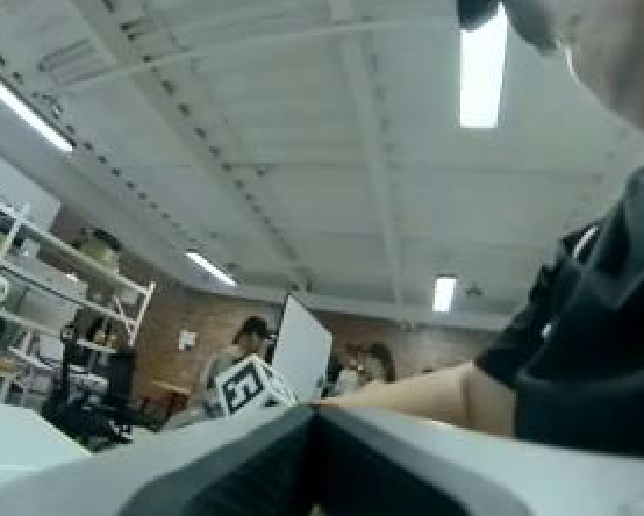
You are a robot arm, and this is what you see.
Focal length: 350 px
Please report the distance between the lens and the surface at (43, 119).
7.0 feet
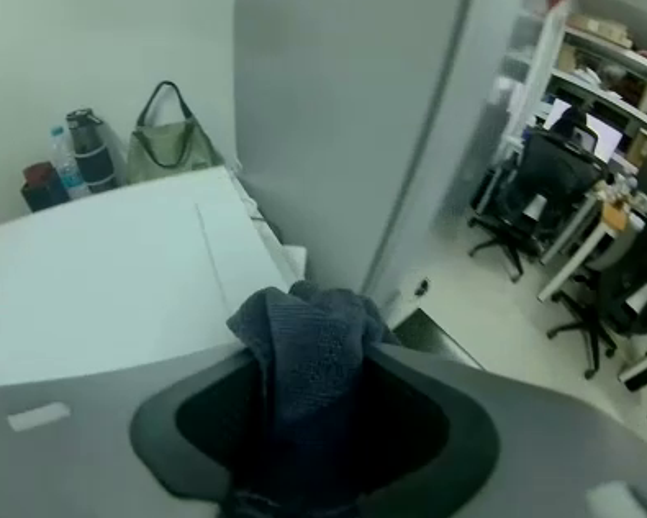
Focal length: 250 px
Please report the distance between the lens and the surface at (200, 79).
1.7 feet
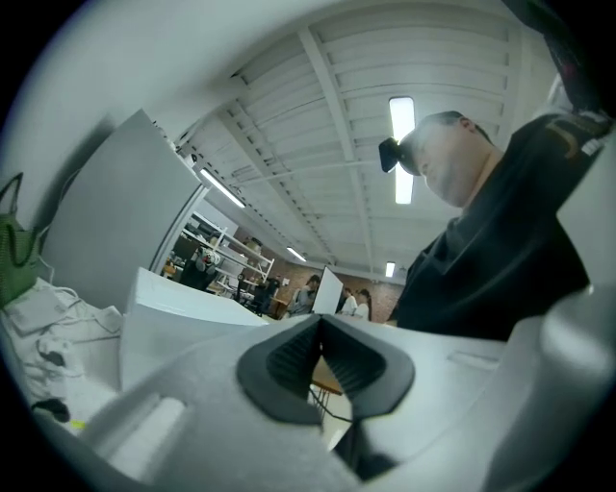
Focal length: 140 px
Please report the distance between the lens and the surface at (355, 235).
11.5 feet
